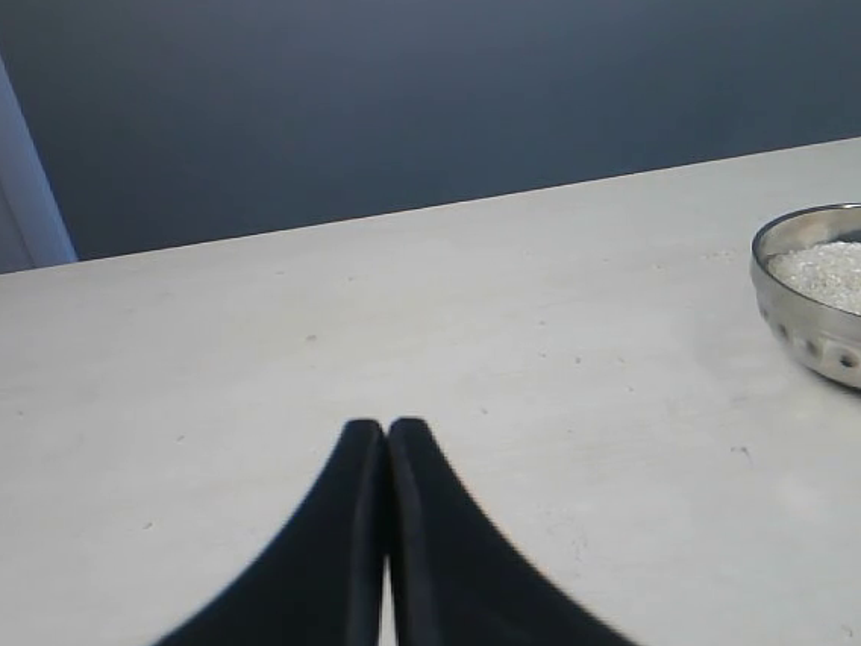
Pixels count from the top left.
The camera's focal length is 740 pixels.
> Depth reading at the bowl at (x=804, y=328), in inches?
15.8
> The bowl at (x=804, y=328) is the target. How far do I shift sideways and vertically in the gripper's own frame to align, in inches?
8.9 to the right, 3.7 down
